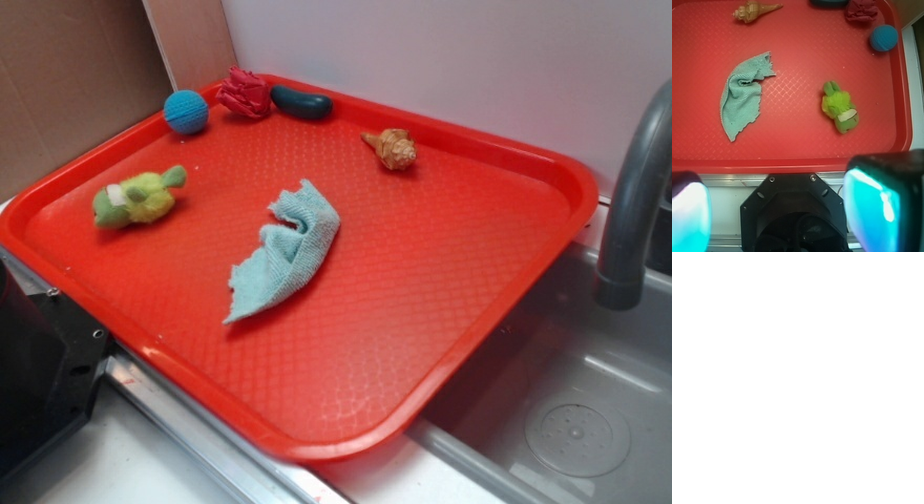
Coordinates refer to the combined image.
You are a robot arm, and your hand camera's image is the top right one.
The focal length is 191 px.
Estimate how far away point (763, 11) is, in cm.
29.4
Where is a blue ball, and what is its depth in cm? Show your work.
Position in the image: (883, 37)
Opposite edges: (883, 25), (883, 51)
Apparent size = 51 - 25 = 26 px
Physical size ≈ 4.1 cm
Distance from the camera = focal length × physical size / apparent size = 191 × 4.1 / 26 = 30.1 cm
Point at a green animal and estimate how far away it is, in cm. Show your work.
Position in the image: (840, 106)
Opposite edges: (823, 86), (855, 126)
Apparent size = √((855 - 823)² + (126 - 86)²) = 51 px
Physical size ≈ 7.2 cm
Distance from the camera = focal length × physical size / apparent size = 191 × 7.2 / 51 = 27.0 cm
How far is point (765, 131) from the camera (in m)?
0.286
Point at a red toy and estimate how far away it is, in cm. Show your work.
Position in the image: (862, 8)
Opposite edges: (846, 7), (877, 11)
Apparent size = √((877 - 846)² + (11 - 7)²) = 31 px
Physical size ≈ 4.9 cm
Distance from the camera = focal length × physical size / apparent size = 191 × 4.9 / 31 = 30.2 cm
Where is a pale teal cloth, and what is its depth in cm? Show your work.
Position in the image: (742, 93)
Opposite edges: (728, 135), (760, 53)
Apparent size = √((760 - 728)² + (135 - 53)²) = 88 px
Physical size ≈ 13.2 cm
Distance from the camera = focal length × physical size / apparent size = 191 × 13.2 / 88 = 28.6 cm
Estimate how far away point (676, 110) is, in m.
0.285
